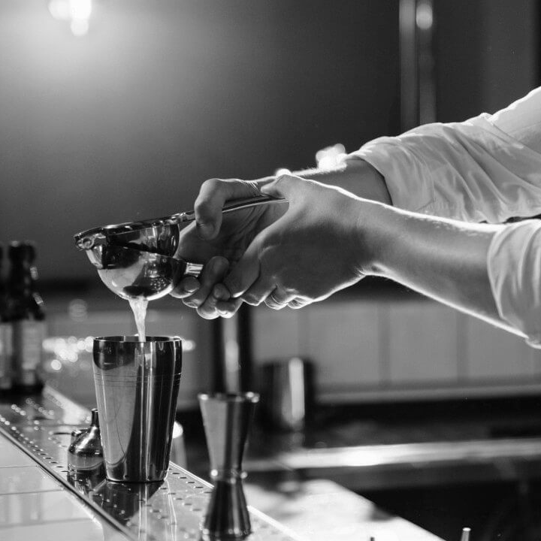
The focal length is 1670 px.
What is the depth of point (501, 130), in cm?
194.4
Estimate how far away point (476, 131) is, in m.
1.95
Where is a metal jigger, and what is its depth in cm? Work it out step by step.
Location: (227, 462)
Edge pixels: (227, 394), (227, 537)
Size in pixels = 537 - 394 = 143 px
Actual size ~ 11.4 cm
Depth = focal length * actual size / size in pixels = 1670 * 11.4 / 143 = 133.1 cm
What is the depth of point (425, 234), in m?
1.44
